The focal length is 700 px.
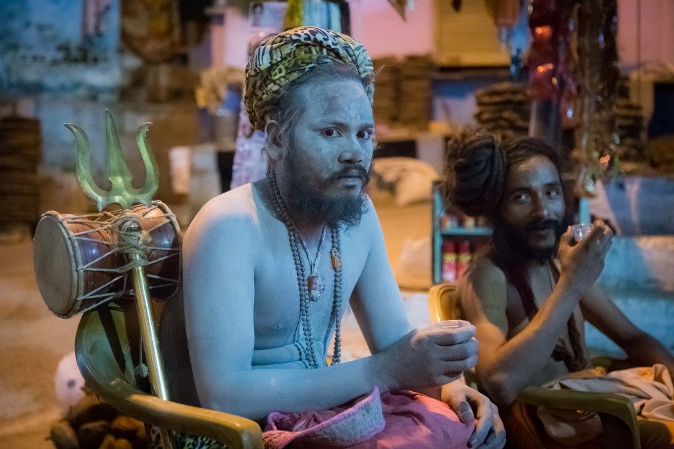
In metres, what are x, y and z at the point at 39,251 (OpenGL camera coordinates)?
(-0.86, -0.08, -2.00)

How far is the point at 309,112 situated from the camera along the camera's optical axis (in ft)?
6.25

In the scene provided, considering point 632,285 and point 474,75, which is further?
point 474,75

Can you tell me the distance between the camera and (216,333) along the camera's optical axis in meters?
1.78

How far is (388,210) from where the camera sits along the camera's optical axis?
10.1 metres

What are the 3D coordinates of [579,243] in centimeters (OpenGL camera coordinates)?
(86, -7, -248)

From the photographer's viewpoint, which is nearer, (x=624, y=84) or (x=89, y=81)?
(x=624, y=84)

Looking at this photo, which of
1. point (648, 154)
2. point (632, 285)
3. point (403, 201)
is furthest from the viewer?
point (403, 201)

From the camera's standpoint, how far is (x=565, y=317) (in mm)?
2414

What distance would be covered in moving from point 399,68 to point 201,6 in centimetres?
440

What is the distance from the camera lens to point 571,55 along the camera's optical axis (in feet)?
17.5

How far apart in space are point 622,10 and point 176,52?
7.62 meters

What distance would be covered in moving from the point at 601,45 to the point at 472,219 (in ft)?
5.09

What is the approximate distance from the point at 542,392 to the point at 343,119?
47.1 inches

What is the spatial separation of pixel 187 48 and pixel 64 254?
11905 mm

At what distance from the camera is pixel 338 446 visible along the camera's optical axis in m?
1.70

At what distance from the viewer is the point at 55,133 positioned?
33.5ft

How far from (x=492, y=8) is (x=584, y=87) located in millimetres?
1471

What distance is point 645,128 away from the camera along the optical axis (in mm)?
8742

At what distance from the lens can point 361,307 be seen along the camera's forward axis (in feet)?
7.33

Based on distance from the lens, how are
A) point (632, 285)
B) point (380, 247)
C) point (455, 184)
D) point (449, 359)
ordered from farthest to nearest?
1. point (632, 285)
2. point (455, 184)
3. point (380, 247)
4. point (449, 359)

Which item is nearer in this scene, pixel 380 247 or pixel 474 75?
pixel 380 247

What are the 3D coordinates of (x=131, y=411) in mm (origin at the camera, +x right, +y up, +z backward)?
(-542, -492, -1838)
